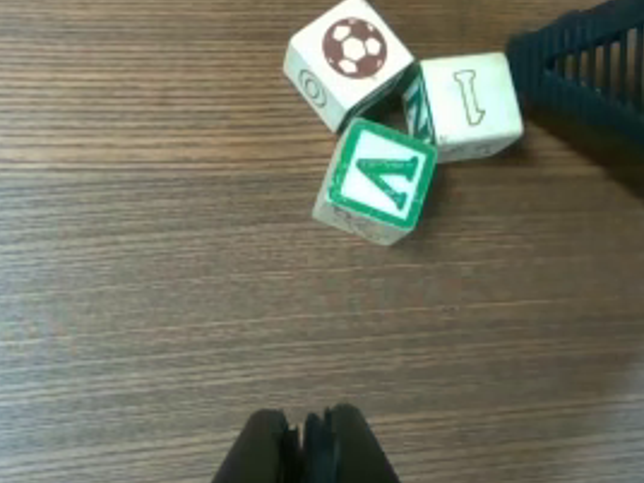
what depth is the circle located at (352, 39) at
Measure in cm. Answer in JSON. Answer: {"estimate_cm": 25.5}
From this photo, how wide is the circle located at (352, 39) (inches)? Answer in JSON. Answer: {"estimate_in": 0.8}
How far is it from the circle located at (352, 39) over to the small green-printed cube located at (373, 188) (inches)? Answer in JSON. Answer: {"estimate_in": 2.0}
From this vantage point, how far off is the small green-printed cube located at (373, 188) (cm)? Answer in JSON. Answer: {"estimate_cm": 24.4}
